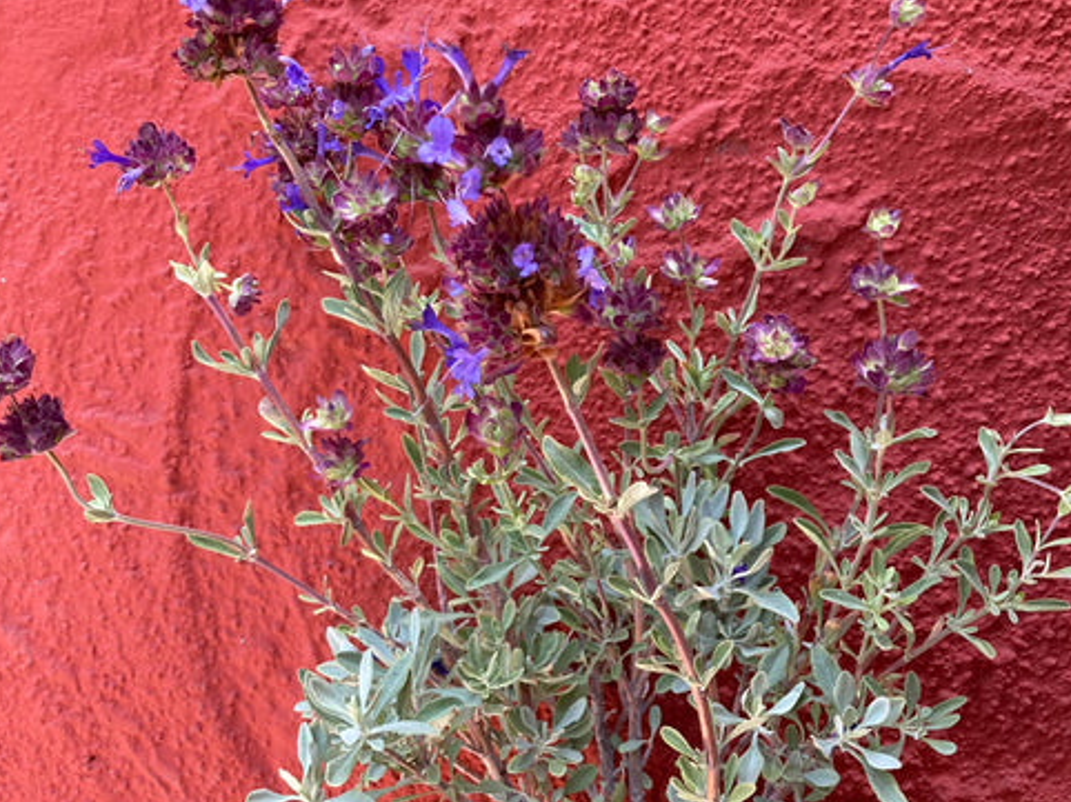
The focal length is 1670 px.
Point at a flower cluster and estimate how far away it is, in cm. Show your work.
Location: (516, 281)
Edges: (505, 374), (523, 203)
Span in pixels = √((523 - 505)² + (374 - 203)²) = 172 px
Physical span ≈ 4.6 cm
Depth = focal length × physical span / span in pixels = 1670 × 4.6 / 172 = 44.7 cm
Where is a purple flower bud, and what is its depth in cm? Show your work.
Location: (147, 158)
Edges: (89, 163), (194, 154)
Span in pixels = √((194 - 89)² + (163 - 154)²) = 105 px
Physical span ≈ 3.5 cm
Depth = focal length × physical span / span in pixels = 1670 × 3.5 / 105 = 55.7 cm
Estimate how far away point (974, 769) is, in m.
0.73
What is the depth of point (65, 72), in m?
0.80
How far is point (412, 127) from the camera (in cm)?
51.7
